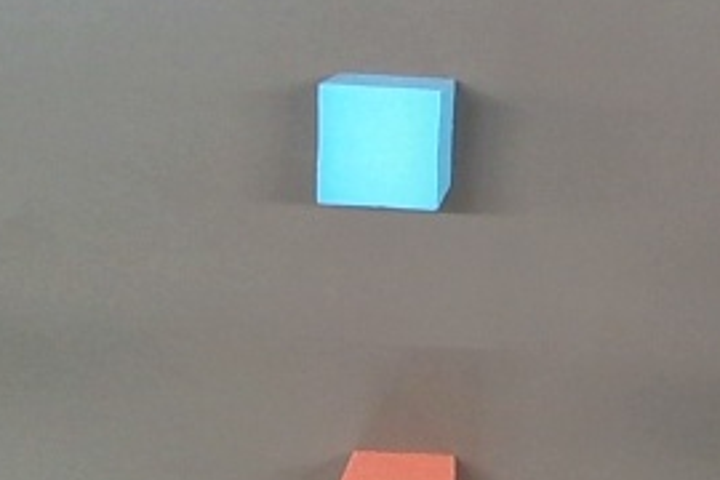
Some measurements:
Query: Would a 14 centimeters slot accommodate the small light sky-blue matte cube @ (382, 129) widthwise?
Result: Yep.
